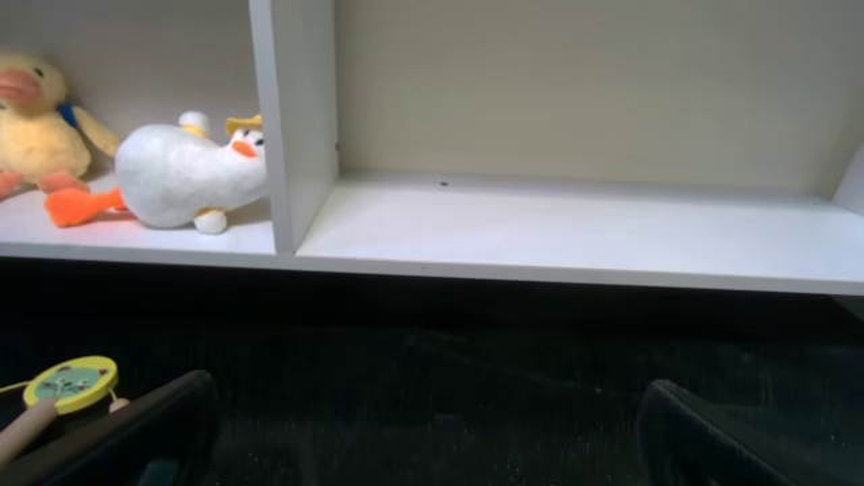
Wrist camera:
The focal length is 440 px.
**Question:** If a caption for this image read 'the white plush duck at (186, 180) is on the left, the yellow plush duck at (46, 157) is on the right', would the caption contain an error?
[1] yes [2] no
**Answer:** 1

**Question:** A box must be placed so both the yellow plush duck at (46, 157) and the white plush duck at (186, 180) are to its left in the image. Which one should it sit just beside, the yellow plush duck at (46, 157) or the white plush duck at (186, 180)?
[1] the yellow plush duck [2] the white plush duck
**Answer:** 2

